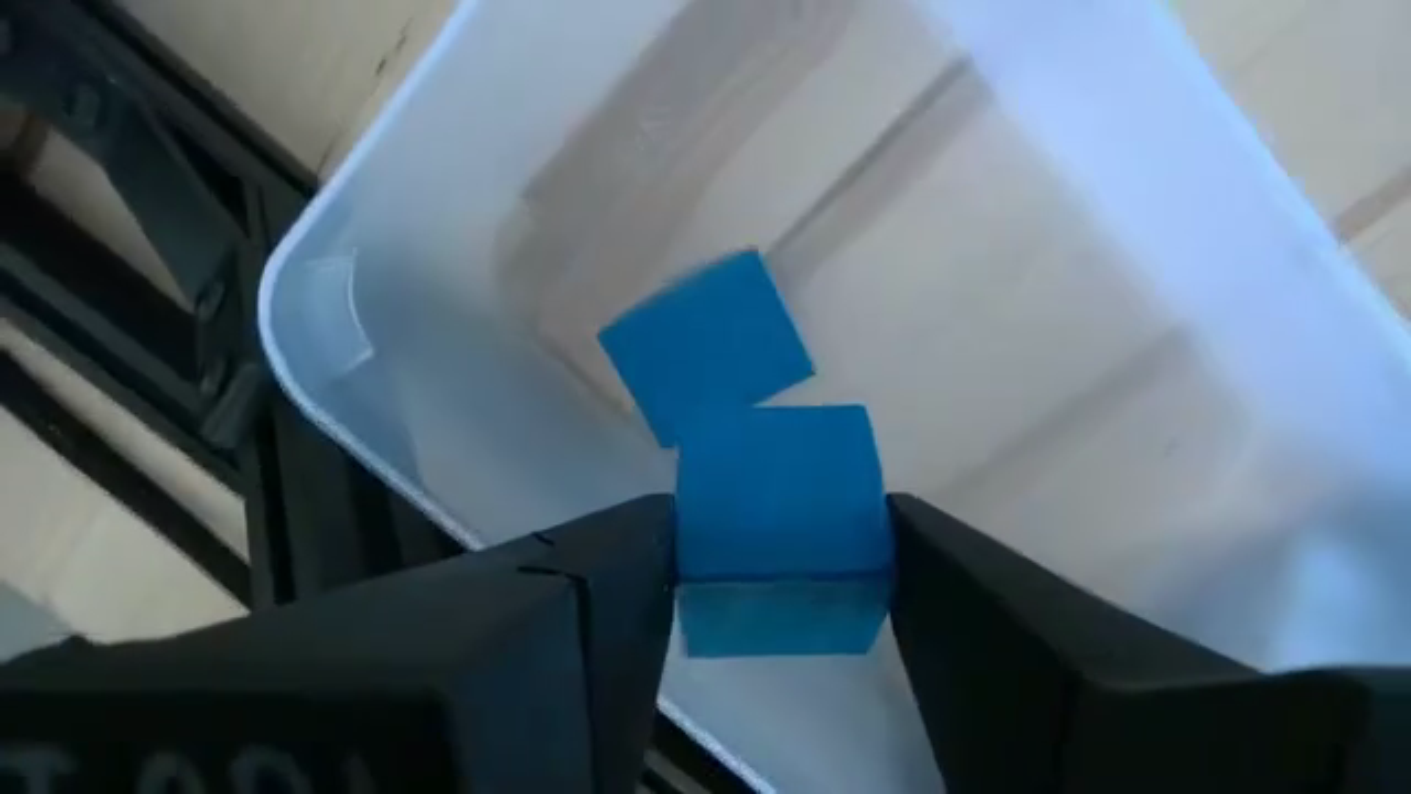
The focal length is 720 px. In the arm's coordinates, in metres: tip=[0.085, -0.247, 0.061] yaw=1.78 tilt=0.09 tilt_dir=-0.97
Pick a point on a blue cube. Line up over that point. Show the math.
Blue cube: at (777, 526)
Going straight down, the gripper lands at: (778, 529)
Error right in the picture ≈ -0.001 m
Error up in the picture ≈ 0.006 m
Picture right, in the arm's axes = (cos(yaw), sin(yaw)) = (cos(1.78), sin(1.78)) = (-0.208, 0.978)
Picture up, in the arm's axes = (-sin(yaw), cos(yaw)) = (-0.978, -0.208)
Move = error right · picture right + error up · picture up = -0.001 · (-0.208, 0.978) + 0.006 · (-0.978, -0.208) = (-0.006, -0.002) m
Goal = tip + move = (0.085, -0.247) + (-0.006, -0.002) = (0.079, -0.249) m
Distance to move = √((-0.006)² + (-0.002)²) = 0.006 m
Lined up before the move (within 0.02 m)? 0.006 < 0.02, so yes
